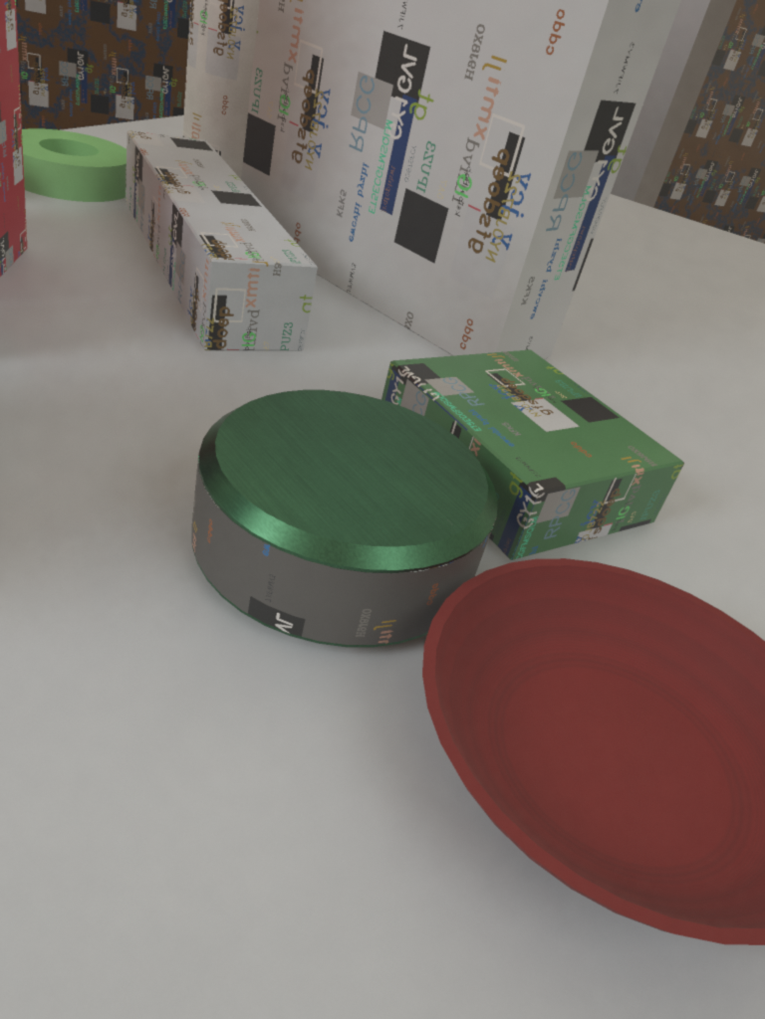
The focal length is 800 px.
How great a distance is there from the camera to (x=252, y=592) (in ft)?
0.665

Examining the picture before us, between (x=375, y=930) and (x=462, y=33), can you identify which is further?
(x=462, y=33)

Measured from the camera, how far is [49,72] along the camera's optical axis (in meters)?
2.169

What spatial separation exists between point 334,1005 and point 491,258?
0.292 metres

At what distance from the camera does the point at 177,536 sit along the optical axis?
0.766ft

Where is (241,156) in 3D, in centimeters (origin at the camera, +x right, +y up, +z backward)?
(-8.4, 21.2, -47.7)

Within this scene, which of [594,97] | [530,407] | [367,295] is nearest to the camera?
[530,407]

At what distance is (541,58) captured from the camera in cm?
30.6

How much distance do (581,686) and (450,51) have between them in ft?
0.879

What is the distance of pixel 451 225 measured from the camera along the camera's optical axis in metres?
0.358

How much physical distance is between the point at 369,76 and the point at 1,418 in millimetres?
231

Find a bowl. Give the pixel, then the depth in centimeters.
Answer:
(612, 737), 20.1 centimeters

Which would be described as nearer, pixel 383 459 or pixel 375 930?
pixel 375 930

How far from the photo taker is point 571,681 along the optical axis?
21.4 cm

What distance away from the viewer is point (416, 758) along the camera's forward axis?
0.617 feet

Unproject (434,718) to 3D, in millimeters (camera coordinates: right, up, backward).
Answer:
(11, -45, -170)

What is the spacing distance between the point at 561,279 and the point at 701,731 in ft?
0.751

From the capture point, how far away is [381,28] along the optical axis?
353 millimetres
